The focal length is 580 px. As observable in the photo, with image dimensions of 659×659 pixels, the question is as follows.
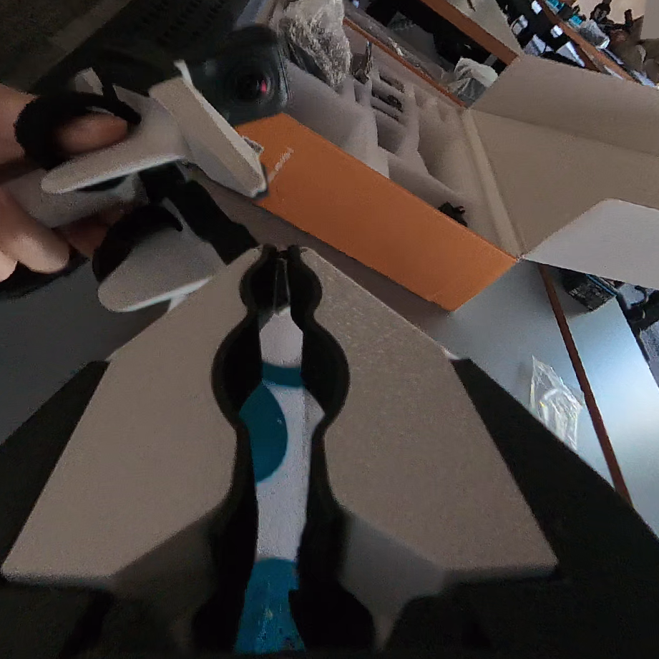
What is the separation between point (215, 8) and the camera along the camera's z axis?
2.123ft

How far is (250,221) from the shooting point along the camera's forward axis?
477mm

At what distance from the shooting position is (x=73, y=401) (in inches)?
3.37

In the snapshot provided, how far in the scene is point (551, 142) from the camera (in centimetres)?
74.4

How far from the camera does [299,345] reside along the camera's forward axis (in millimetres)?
415

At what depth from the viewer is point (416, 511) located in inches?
2.89

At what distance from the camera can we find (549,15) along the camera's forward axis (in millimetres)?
3037

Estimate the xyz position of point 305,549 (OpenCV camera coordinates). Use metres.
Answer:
(-0.015, 0.117, 0.320)

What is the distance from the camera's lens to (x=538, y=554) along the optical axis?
0.069 m

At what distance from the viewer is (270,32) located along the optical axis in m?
0.275
